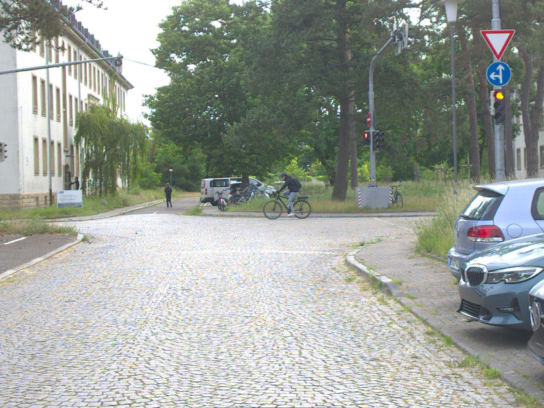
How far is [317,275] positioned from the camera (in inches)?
744

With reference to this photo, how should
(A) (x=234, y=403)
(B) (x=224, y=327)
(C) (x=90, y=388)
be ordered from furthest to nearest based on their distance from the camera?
(B) (x=224, y=327) → (C) (x=90, y=388) → (A) (x=234, y=403)

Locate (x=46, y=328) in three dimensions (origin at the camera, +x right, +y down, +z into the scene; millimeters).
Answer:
(-2381, 1312, 12306)

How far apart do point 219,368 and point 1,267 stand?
525 inches

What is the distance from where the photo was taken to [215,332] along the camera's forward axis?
38.5 ft

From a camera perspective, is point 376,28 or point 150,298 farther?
point 376,28

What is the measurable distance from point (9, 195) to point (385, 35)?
21189mm

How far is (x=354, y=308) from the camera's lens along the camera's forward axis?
14059 mm

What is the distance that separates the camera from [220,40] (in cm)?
6890

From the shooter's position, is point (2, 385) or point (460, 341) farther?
point (460, 341)

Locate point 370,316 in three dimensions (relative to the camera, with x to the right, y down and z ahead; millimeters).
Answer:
(1126, 1266, 13278)

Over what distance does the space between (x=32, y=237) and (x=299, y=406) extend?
2453cm

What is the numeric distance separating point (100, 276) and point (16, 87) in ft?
142

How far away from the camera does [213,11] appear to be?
7013 centimetres

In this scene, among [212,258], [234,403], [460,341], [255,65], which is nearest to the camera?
[234,403]

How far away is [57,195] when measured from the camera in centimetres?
6927

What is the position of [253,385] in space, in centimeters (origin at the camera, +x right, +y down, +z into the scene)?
(-14, 135, 875)

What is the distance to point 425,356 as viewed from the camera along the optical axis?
10417mm

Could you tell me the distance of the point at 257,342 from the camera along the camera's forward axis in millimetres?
11014

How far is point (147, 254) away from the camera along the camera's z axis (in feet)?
81.6

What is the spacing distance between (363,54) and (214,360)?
47.0 m

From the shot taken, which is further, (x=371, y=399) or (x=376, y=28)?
(x=376, y=28)

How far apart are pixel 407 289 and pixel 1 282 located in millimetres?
7256
